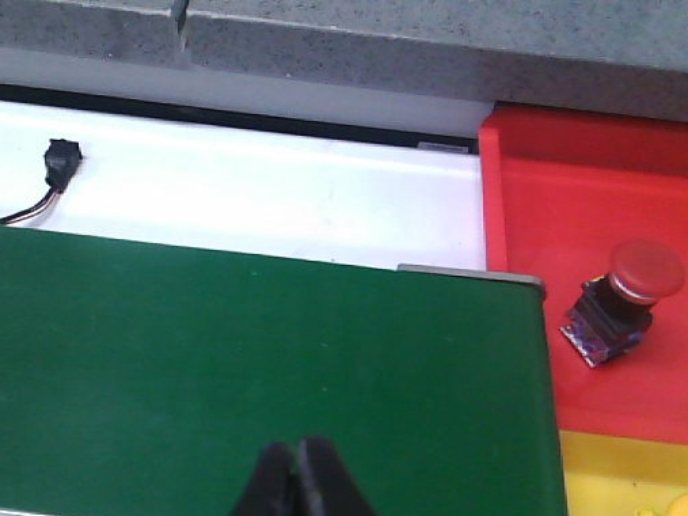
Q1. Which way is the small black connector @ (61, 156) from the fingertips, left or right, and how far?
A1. 0.159 m left

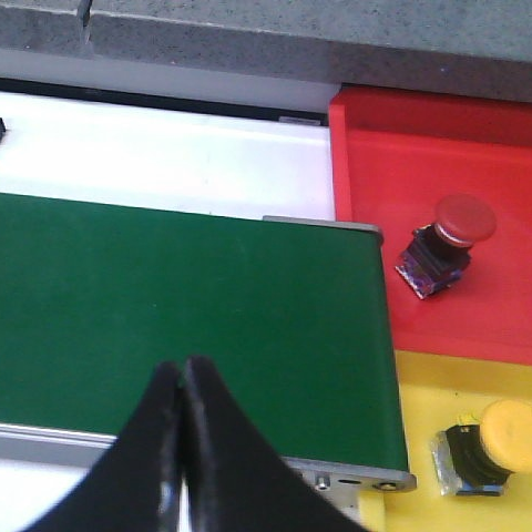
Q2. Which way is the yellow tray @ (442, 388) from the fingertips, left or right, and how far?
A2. 0.168 m right

